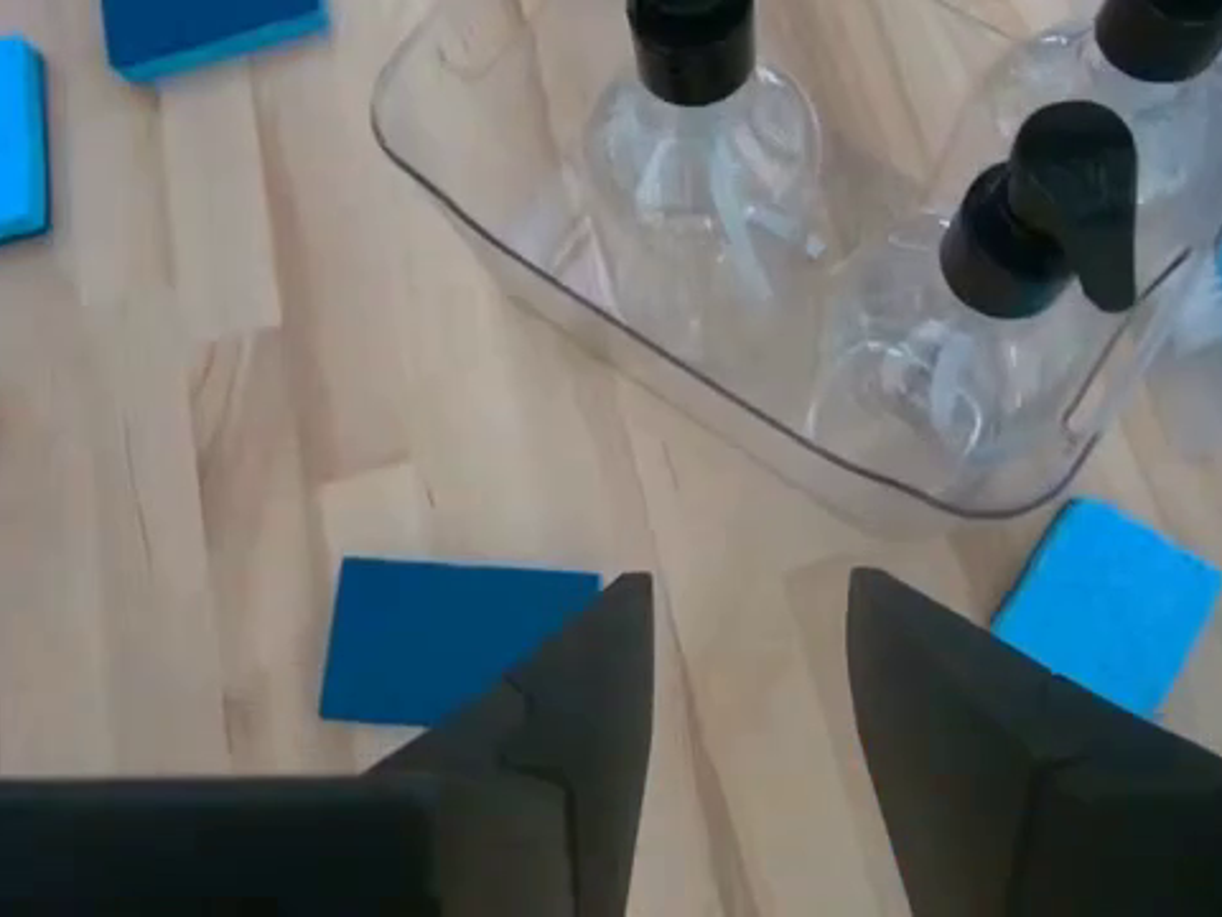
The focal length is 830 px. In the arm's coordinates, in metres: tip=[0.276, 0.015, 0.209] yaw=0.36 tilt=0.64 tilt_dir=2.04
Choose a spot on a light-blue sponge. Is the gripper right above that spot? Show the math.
Light-blue sponge: pixel (1106, 612)
Spot straight below the gripper: (748, 665)
Offset right in the image: about 0.135 m
Offset up in the image: about 0.020 m
Image right, in the arm's axes = (cos(yaw), sin(yaw)) = (cos(0.36), sin(0.36)) = (0.936, 0.352)
Image up, in the arm's axes = (-sin(yaw), cos(yaw)) = (-0.352, 0.936)
Move = offset right * image right + offset up * image up = 0.135 * (0.936, 0.352) + 0.020 * (-0.352, 0.936) = (0.119, 0.066) m
Target = tip + move = (0.276, 0.015) + (0.119, 0.066) = (0.395, 0.081) m
Length of the move = sqrt(0.119^2 + 0.066^2) = 0.136 m
Lined up (within 0.02 m)? 0.136 >= 0.02, so no
